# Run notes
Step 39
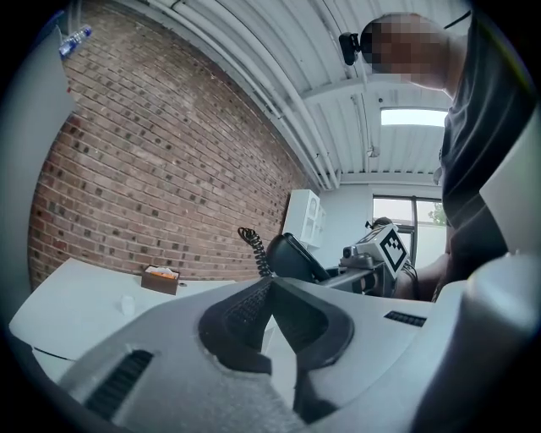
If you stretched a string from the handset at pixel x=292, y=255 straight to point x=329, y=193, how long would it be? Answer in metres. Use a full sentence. The direct distance between the handset at pixel x=292, y=255 and point x=329, y=193 works out to 2.81m.
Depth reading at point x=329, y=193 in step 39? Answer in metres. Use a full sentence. From the lens, point x=329, y=193 in step 39 is about 2.63m away.
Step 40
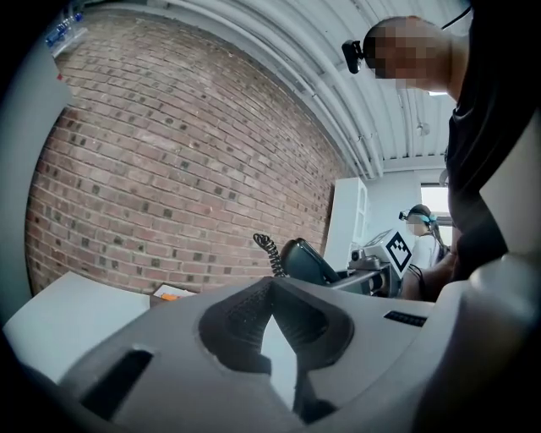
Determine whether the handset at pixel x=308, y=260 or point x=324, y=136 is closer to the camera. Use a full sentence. In the depth comparison of the handset at pixel x=308, y=260 and point x=324, y=136, the closer one is the handset at pixel x=308, y=260.
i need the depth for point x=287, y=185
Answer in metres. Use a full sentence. The depth at point x=287, y=185 is 0.95m.
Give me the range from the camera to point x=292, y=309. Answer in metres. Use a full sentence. The camera sees point x=292, y=309 at a depth of 0.08m.
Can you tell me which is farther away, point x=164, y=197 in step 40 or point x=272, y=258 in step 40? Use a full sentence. Between point x=164, y=197 in step 40 and point x=272, y=258 in step 40, the object deeper in the scene is point x=164, y=197 in step 40.
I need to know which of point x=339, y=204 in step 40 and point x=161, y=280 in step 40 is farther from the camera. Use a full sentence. Comparing point x=339, y=204 in step 40 with point x=161, y=280 in step 40, the object at greater depth is point x=339, y=204 in step 40.
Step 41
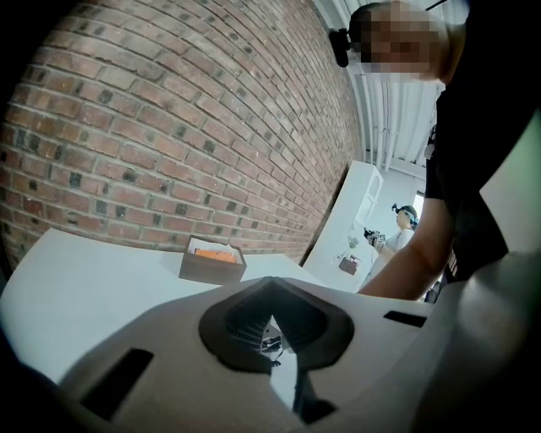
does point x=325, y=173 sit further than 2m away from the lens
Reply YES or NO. NO.
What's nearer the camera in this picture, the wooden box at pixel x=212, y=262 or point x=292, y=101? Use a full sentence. Between point x=292, y=101 and the wooden box at pixel x=212, y=262, the nearer to the camera turns out to be the wooden box at pixel x=212, y=262.
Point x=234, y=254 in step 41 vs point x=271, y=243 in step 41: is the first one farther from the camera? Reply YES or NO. NO.
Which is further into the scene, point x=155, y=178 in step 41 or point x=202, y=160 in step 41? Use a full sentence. Between point x=155, y=178 in step 41 and point x=202, y=160 in step 41, the object deeper in the scene is point x=202, y=160 in step 41.
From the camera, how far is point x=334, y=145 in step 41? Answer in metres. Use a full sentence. From the look of it, point x=334, y=145 in step 41 is 0.97m from the camera.
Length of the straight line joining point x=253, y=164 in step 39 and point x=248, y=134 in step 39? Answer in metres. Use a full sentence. A straight line from point x=253, y=164 in step 39 to point x=248, y=134 in step 39 would be 0.32m long.
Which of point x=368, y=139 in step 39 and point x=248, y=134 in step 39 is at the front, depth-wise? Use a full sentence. Measured from the camera, the closer of point x=368, y=139 in step 39 and point x=248, y=134 in step 39 is point x=248, y=134 in step 39.
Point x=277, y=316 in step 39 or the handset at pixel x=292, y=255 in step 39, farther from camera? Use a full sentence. Depth comparison of point x=277, y=316 in step 39 and the handset at pixel x=292, y=255 in step 39: the farther is the handset at pixel x=292, y=255 in step 39.
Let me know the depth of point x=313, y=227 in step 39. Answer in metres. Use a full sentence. From the look of it, point x=313, y=227 in step 39 is 1.73m from the camera.
